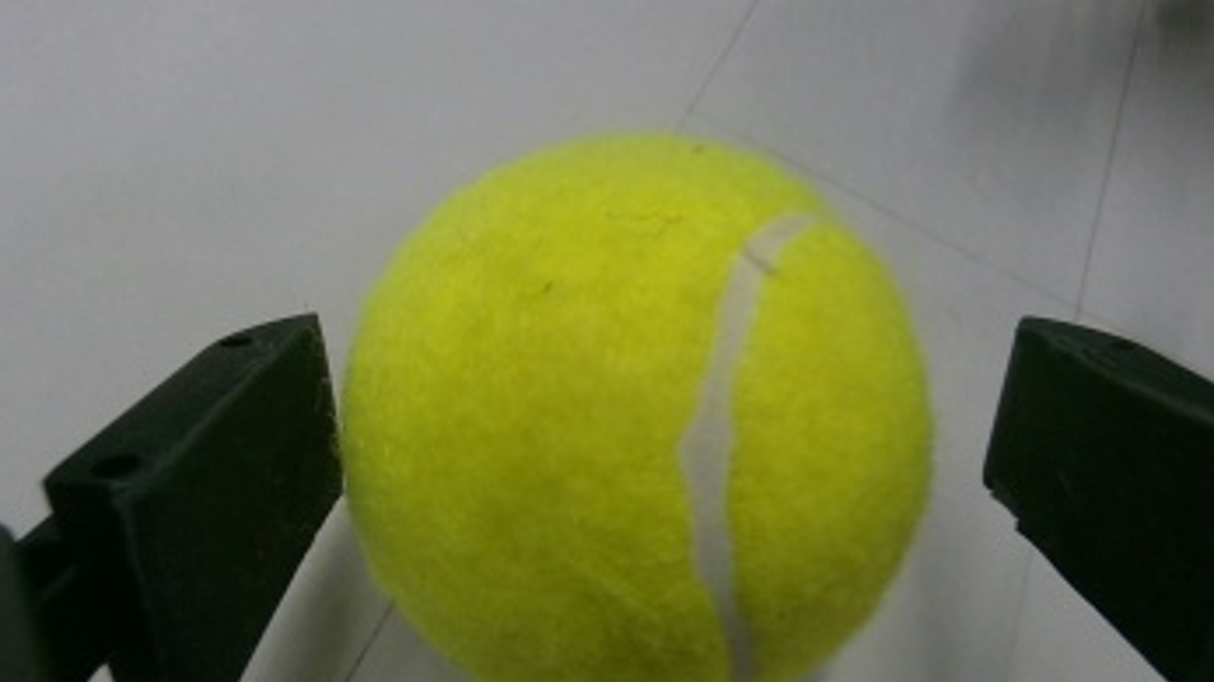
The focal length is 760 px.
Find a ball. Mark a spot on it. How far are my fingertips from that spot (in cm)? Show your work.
Where the fingertips would meet: pixel (649, 387), depth ≈ 10.8 cm
Ball: pixel (634, 428), depth ≈ 6.0 cm
Forward = object depth − fingertip depth = 6.0 − 10.8 = -4.8 cm
Right of the fingertips ≈ -0.3 cm
Down from the fingertips ≈ 0.5 cm
Straight-line distance = √(forward² + right² + down²) = √((-4.8)² + (-0.3)² + 0.5²) = 4.8 cm
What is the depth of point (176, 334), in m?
0.120
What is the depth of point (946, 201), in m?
0.166
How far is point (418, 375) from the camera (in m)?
0.065
